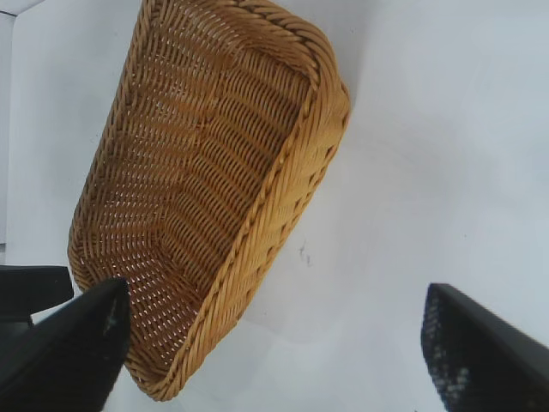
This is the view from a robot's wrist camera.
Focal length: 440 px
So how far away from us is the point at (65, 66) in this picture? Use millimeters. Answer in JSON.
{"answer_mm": 559}
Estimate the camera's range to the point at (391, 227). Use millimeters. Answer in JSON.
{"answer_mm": 295}
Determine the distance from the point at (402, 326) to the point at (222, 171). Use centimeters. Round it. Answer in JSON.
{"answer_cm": 19}
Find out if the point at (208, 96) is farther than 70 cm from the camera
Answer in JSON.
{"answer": false}
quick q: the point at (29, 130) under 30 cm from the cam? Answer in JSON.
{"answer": false}
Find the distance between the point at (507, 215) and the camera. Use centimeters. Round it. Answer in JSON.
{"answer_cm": 26}
